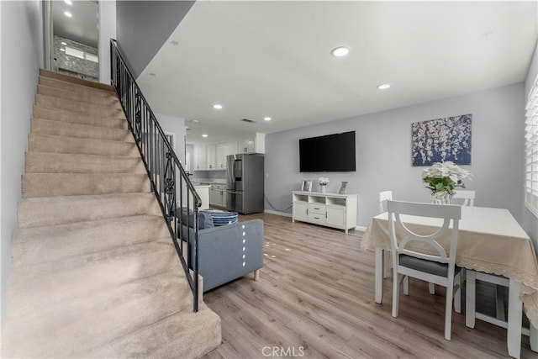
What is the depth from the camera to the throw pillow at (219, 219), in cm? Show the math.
Edges: (200, 213), (237, 213)
True size parallel to the image plane: about 39.7 cm
Size in the image = 237 - 200 = 37 px
Focal length: about 220 px
Depth = focal length * true size / size in the image = 220 * 39.7 / 37 = 236.1 cm
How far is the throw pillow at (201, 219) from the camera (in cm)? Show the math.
Edges: (181, 217), (213, 222)
True size parallel to the image plane: about 31.8 cm
Size in the image = sqrt((213 - 181)^2 + (222 - 217)^2) = 32 px
Depth = focal length * true size / size in the image = 220 * 31.8 / 32 = 218.6 cm
